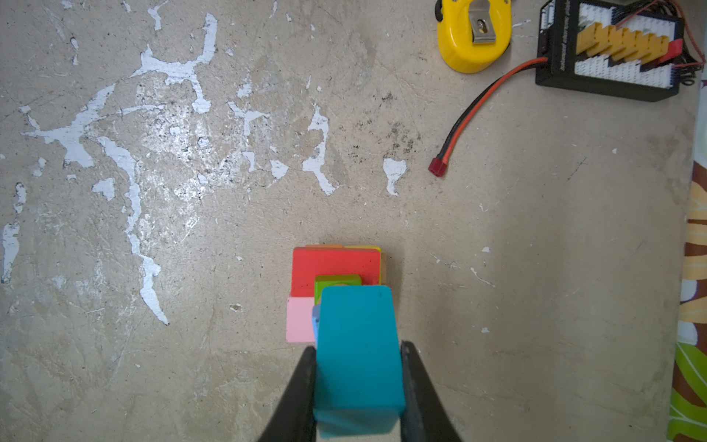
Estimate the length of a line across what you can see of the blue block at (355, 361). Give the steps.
Physical size: about 2.8 cm
Endpoints: (317, 362), (400, 360)
Size in the image = sqrt((400 - 317)^2 + (362 - 360)^2) = 83 px
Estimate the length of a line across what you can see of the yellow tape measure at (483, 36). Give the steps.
Physical size: about 5.7 cm
Endpoints: (438, 36), (510, 36)
Size in the image = 510 - 438 = 72 px
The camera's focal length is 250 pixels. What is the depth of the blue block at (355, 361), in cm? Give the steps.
Distance from the camera = focal length * physical size / size in the image = 250 * 2.8 / 83 = 8.4 cm
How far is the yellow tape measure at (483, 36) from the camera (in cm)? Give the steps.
Distance from the camera = focal length * physical size / size in the image = 250 * 5.7 / 72 = 19.8 cm
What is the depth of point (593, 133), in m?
0.244
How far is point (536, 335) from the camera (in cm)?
24.3
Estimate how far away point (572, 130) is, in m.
0.240
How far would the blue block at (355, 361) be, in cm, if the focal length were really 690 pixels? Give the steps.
Distance from the camera = focal length * physical size / size in the image = 690 * 2.8 / 83 = 23.3 cm
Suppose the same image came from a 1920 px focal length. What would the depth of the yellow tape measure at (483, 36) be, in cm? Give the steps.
Distance from the camera = focal length * physical size / size in the image = 1920 * 5.7 / 72 = 152.0 cm
